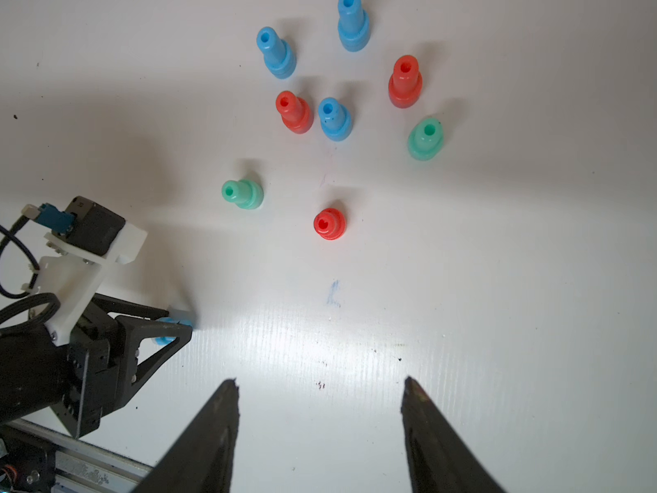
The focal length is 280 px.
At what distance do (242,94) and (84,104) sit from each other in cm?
19.3

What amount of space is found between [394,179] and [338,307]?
0.117m

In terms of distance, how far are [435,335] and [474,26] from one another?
0.770 ft

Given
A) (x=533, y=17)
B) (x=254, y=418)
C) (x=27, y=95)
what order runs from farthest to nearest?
(x=27, y=95), (x=254, y=418), (x=533, y=17)

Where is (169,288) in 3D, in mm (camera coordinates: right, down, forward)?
(-171, 42, 290)

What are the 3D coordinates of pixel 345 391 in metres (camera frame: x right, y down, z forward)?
(0.015, 0.125, 0.260)

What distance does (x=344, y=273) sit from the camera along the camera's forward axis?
0.830 ft

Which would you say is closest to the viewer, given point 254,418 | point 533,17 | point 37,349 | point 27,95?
point 37,349

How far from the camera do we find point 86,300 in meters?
0.193

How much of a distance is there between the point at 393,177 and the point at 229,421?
0.205 m

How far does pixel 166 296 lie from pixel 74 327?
0.304ft

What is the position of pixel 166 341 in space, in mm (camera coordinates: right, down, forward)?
(-166, 90, 277)

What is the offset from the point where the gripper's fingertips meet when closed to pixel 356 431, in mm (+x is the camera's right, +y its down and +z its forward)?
(29, 111, 164)

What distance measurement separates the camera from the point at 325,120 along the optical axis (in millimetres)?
212

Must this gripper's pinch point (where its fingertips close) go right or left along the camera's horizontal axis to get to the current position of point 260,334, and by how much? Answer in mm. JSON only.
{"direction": "left", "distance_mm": 65}

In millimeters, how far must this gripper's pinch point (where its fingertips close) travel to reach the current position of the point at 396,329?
165

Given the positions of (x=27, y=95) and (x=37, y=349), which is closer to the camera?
(x=37, y=349)

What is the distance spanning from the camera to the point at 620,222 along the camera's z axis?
0.211 metres

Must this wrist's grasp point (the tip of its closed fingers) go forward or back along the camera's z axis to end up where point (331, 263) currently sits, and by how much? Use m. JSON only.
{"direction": "forward", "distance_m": 0.159}

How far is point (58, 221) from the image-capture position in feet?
0.609

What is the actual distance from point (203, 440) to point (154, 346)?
0.896 feet

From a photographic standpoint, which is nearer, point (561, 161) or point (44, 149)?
point (561, 161)

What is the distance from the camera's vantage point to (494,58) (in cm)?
21.8

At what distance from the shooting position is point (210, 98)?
266 millimetres

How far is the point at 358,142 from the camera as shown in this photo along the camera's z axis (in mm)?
243

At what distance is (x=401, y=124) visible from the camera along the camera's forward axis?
235mm

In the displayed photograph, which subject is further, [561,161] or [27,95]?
[27,95]
